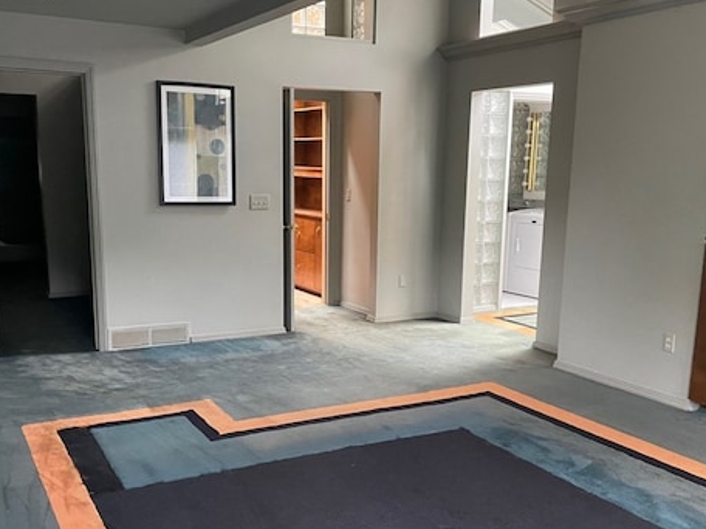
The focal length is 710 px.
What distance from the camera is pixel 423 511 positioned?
2830 millimetres

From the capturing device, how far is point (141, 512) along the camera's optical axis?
107 inches

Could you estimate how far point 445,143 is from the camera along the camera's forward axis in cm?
652

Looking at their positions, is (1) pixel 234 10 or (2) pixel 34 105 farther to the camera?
(2) pixel 34 105

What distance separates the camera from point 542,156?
8.55 m

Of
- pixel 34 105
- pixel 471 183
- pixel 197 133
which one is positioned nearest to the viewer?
pixel 197 133

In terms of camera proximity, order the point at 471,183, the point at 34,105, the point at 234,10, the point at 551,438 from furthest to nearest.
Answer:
the point at 34,105, the point at 471,183, the point at 234,10, the point at 551,438

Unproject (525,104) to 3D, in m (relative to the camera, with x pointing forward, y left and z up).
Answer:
(8.20, -1.94, 1.80)

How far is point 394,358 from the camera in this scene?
5176 mm

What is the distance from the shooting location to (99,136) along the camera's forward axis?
504 cm

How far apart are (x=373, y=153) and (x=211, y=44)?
5.66 ft

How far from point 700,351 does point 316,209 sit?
14.0 feet

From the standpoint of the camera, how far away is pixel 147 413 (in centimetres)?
388

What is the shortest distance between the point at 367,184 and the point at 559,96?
189 centimetres

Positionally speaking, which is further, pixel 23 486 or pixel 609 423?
pixel 609 423

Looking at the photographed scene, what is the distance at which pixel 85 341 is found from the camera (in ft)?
17.9

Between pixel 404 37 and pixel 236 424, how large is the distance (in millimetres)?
3888

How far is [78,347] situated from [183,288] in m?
0.92

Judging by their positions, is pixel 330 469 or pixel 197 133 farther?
pixel 197 133

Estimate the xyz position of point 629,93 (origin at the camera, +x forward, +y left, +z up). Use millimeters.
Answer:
(4467, -1680, 1038)

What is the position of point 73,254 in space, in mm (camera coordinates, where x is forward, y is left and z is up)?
(7450, 3004, 109)

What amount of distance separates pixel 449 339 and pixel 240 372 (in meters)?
1.90

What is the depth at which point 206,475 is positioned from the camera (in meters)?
3.09
